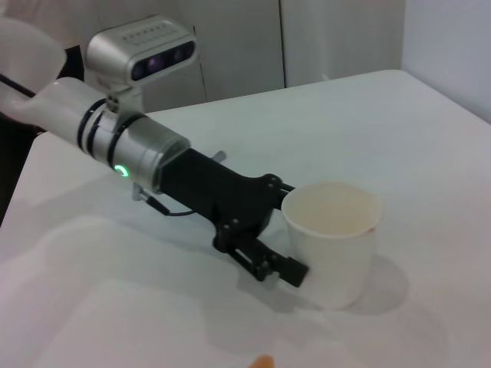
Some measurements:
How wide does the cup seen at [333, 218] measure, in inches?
around 2.6 in
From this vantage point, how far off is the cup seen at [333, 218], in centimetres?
around 38.4 cm
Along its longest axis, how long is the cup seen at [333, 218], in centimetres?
around 10.2 cm
